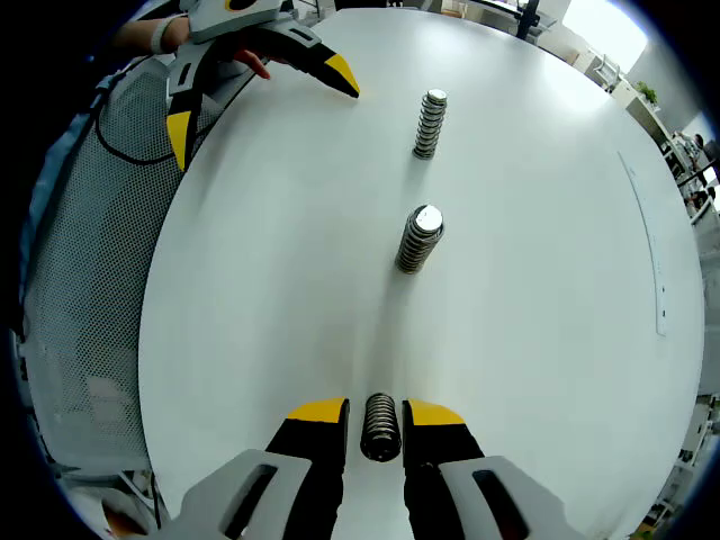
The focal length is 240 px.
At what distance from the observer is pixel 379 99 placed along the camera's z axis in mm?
177

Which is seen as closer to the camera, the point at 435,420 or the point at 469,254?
the point at 435,420

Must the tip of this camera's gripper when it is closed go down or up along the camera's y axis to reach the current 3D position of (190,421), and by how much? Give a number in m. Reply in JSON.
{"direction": "down", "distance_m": 0.046}

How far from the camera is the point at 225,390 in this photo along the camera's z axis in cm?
13.2

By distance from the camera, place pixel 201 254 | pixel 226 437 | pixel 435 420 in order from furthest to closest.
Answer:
pixel 201 254, pixel 226 437, pixel 435 420

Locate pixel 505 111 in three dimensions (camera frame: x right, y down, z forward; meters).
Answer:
(0.147, -0.191, 0.176)

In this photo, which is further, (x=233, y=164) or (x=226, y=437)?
(x=233, y=164)

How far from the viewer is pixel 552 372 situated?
0.129m

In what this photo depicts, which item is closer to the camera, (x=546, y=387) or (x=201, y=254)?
(x=546, y=387)

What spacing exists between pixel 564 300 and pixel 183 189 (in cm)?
34.7

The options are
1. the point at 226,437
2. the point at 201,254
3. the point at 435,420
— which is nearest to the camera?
the point at 435,420

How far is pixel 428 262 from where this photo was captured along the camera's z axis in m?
0.146

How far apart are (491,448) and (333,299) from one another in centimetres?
14.9

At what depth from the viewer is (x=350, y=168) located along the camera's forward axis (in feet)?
0.526

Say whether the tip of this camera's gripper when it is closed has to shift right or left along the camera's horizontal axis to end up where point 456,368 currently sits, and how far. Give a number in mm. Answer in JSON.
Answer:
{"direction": "right", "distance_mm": 48}

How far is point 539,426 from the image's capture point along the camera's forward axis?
121mm

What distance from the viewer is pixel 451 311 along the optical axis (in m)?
0.140

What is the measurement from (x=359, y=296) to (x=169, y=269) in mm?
167

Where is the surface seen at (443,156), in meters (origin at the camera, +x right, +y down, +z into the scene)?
(0.058, -0.102, 0.161)

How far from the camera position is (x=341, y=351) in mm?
137

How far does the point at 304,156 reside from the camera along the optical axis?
16.4cm

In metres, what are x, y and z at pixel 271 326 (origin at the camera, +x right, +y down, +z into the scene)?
(-0.062, 0.025, 0.140)

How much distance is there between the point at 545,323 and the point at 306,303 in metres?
0.165

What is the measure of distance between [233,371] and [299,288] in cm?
7.5

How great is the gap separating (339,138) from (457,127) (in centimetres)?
10.5

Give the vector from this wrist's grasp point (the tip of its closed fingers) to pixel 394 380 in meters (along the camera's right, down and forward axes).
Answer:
(0.010, -0.006, 0.007)

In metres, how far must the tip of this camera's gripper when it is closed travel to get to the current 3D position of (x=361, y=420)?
0.022
